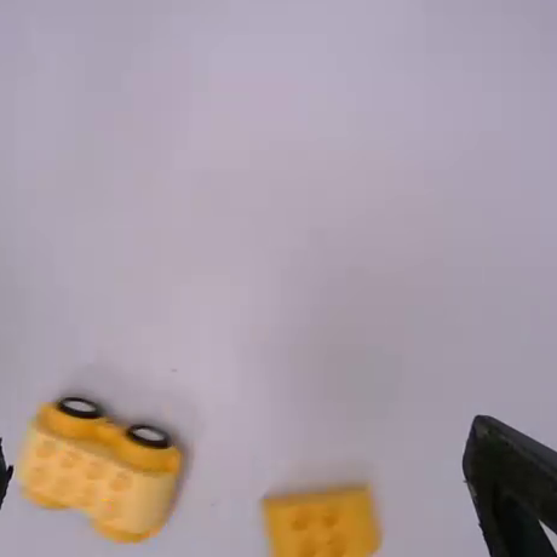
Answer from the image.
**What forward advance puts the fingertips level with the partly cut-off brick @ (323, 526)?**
about 3.8 inches

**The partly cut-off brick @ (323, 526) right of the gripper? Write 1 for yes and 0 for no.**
1

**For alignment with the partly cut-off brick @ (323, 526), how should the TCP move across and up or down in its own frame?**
1.9 inches right / 6.3 inches down

